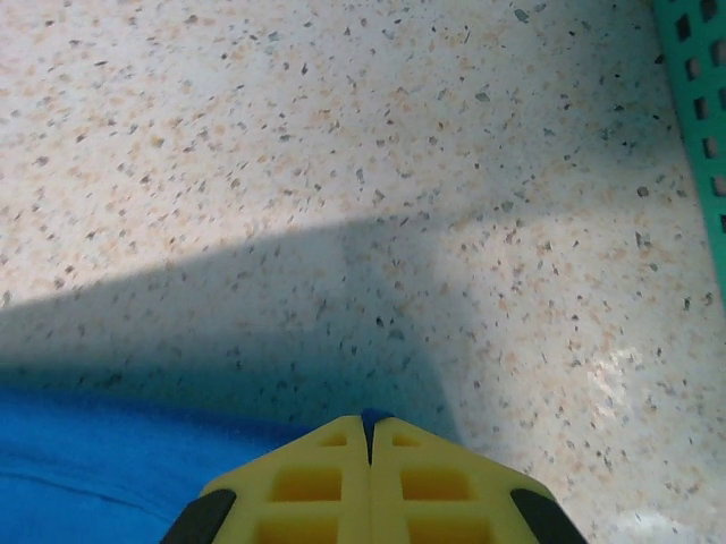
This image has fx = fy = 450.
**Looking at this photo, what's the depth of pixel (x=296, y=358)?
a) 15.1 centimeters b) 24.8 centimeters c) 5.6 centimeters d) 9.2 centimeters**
a)

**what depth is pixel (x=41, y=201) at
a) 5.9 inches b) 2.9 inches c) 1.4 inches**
a)

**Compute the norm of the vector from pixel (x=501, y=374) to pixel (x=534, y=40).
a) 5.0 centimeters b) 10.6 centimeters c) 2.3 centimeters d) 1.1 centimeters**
b)

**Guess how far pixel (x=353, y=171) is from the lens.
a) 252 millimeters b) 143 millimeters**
b)

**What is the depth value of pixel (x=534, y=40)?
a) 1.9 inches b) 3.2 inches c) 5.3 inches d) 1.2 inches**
c)

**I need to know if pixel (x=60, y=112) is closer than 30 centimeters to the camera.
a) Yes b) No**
a)

